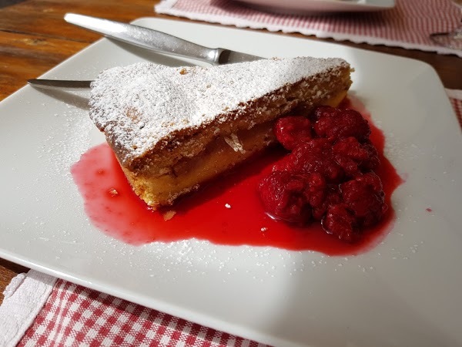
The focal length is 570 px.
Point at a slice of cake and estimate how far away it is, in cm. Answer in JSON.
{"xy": [203, 115], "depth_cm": 26.0}
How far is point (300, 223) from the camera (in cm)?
24.9
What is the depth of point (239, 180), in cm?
27.8
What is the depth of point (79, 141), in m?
0.284
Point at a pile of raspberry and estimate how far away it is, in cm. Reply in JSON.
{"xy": [326, 174], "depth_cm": 25.3}
